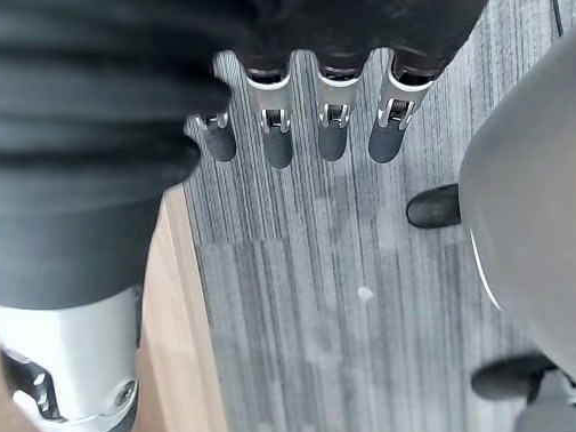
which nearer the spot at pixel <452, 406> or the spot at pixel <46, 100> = The spot at pixel <46, 100>.
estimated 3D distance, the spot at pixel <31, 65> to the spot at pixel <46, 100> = 5mm.
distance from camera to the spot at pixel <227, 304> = 698mm.
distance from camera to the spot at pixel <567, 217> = 146mm.
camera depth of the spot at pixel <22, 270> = 61mm.
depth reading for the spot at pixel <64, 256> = 62mm.
